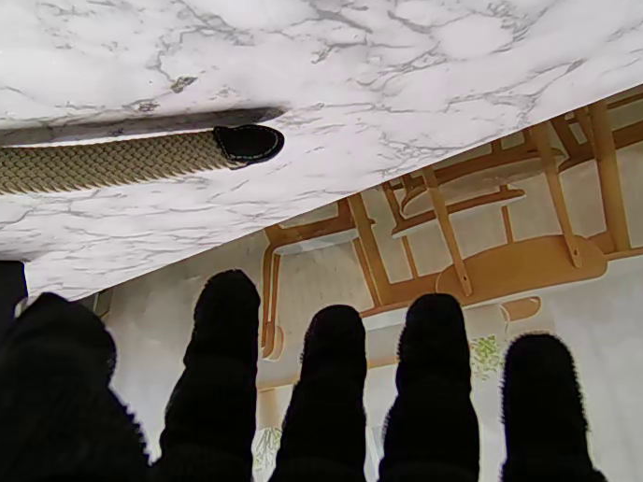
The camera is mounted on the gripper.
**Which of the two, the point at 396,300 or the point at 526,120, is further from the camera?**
the point at 396,300

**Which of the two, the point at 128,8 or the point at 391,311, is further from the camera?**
the point at 391,311

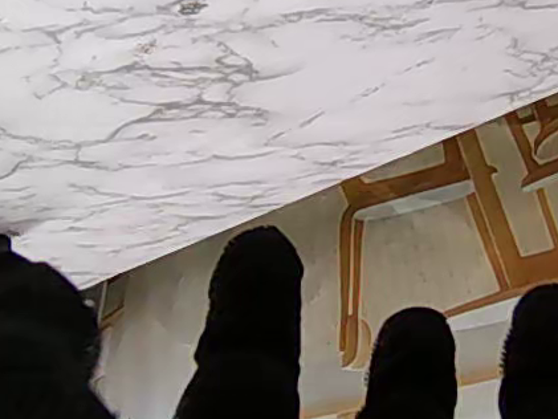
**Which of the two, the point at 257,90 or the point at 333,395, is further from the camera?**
the point at 333,395

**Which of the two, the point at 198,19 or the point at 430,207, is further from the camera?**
the point at 430,207

